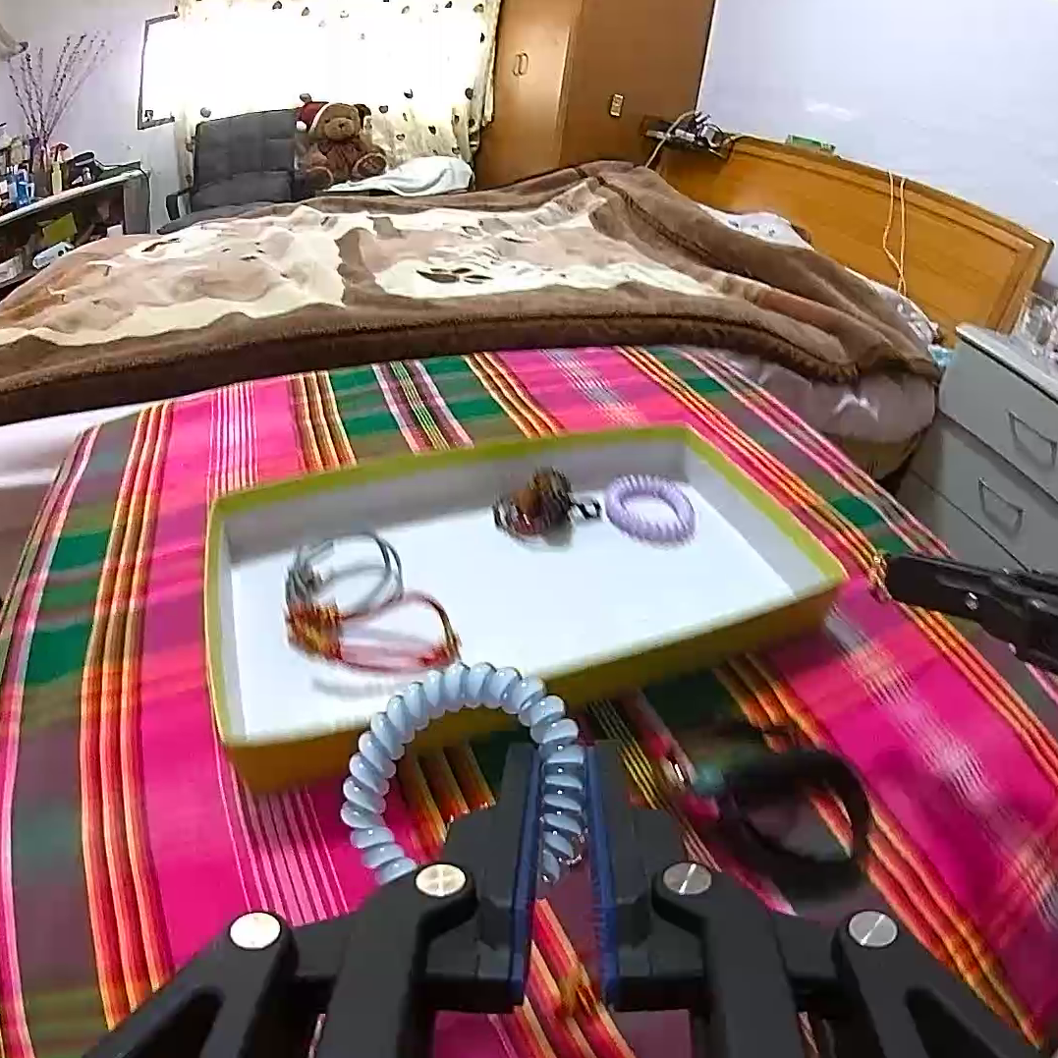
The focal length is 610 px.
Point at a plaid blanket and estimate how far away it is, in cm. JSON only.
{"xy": [107, 836], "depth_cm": 16.3}
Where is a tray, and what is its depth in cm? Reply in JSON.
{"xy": [598, 609], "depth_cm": 27.9}
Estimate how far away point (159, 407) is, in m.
0.375
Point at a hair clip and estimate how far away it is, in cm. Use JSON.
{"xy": [538, 508], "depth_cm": 30.7}
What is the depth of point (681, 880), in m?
0.078
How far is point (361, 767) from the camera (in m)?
0.121
